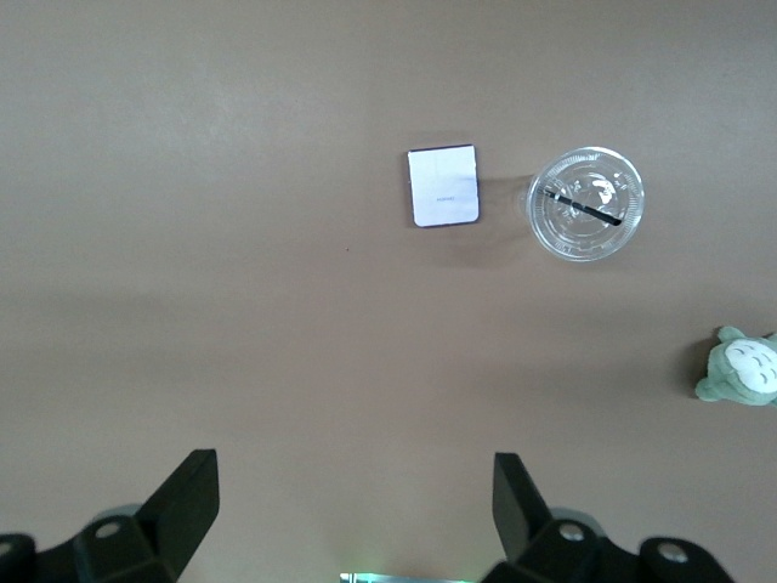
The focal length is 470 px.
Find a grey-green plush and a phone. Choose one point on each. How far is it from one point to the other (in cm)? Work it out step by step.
Grey-green plush: pixel (741, 367), depth ≈ 51.0 cm
Phone: pixel (442, 186), depth ≈ 53.2 cm
Offset in the image plane ≈ 38.4 cm
Depth offset = 53.2 - 51.0 = 2.2 cm
Distance = √(offset in the image plane² + depth offset²) = √(38.4² + 2.2²) = 38.5 cm
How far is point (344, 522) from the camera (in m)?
0.651
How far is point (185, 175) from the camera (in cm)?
55.6
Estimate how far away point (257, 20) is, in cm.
51.5
